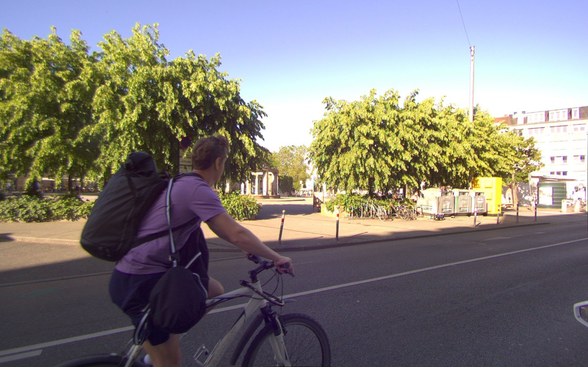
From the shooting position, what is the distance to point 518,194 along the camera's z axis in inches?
1459

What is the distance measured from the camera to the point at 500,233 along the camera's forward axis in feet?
36.3

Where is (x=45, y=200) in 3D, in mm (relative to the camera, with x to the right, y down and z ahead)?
(-993, 55, 1192)

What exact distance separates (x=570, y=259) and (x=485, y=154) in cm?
1483

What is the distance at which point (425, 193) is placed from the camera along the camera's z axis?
57.3 feet

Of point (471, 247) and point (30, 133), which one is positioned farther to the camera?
point (30, 133)

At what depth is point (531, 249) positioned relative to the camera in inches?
311

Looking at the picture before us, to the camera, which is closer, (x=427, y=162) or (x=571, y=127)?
(x=427, y=162)

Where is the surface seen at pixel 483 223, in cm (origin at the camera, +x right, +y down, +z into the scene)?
(876, 171, 1412)

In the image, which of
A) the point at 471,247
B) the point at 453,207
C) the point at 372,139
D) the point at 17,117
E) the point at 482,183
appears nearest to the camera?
the point at 471,247

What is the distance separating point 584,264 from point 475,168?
16.0m

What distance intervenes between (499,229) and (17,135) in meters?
19.5

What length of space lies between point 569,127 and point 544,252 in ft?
255

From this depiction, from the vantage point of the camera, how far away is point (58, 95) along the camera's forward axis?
11468 mm

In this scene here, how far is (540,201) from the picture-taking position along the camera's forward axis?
103ft

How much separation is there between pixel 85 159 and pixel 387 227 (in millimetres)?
12453

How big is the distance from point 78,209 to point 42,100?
13.7ft

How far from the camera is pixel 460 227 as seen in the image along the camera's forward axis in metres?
12.7

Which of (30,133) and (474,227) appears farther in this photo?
(474,227)

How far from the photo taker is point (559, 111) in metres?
67.5

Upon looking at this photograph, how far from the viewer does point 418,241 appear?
30.3 feet

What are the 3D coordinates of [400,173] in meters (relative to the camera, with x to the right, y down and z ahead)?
(5.95, -0.69, 17.23)

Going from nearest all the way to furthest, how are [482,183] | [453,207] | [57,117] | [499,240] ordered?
[499,240] < [57,117] < [453,207] < [482,183]
